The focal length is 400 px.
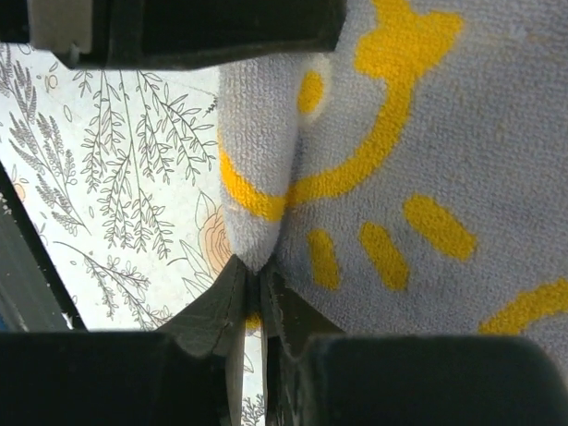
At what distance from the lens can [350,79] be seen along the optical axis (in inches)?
4.73

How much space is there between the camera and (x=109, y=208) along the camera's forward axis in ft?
0.60

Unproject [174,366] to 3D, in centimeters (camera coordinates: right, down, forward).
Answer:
(-1.0, 1.4, 3.7)

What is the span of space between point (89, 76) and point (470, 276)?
169mm

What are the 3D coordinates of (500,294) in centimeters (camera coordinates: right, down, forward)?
(6.0, 2.3, 11.5)

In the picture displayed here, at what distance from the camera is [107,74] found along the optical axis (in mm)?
167

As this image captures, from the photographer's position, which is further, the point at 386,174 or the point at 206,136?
the point at 206,136

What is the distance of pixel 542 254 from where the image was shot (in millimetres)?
109

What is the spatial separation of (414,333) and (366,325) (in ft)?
0.05

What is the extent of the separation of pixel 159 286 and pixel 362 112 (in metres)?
0.12

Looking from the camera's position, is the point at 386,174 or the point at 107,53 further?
the point at 386,174

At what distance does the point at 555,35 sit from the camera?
0.10 metres

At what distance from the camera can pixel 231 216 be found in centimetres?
13.5

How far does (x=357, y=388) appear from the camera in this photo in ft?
0.10

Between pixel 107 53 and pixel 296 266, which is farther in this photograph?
pixel 296 266

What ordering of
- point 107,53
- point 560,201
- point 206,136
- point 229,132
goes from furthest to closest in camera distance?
point 206,136 > point 229,132 > point 560,201 > point 107,53

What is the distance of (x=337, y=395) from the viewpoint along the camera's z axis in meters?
0.03

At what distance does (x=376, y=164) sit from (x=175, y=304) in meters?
0.11

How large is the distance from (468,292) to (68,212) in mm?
179

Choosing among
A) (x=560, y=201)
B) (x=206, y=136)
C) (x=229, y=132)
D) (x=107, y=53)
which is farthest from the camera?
(x=206, y=136)

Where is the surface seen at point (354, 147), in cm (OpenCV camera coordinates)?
(2.1, -2.0, 12.5)

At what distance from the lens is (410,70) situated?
0.11m

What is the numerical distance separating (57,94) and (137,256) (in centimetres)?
8.5
